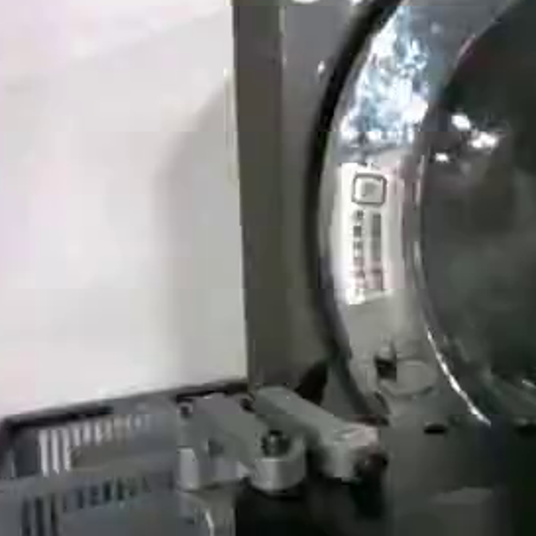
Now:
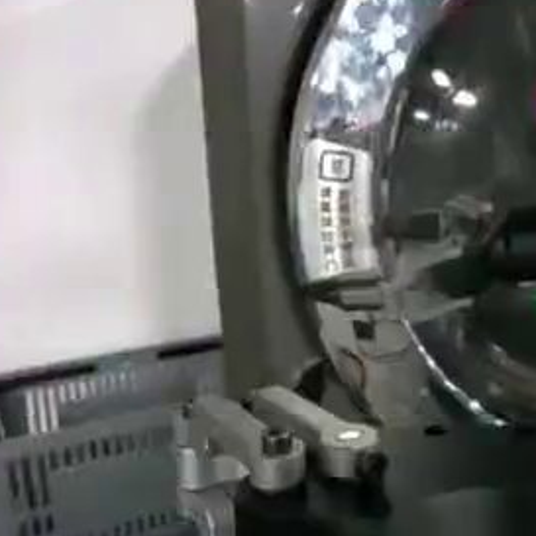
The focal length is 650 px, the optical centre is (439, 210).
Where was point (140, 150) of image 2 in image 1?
[166, 193]
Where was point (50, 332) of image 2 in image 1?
[68, 375]
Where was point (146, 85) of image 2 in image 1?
[175, 130]
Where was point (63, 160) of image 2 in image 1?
[92, 202]
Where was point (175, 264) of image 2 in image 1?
[196, 307]
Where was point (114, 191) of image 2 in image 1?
[140, 233]
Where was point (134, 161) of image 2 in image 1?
[160, 205]
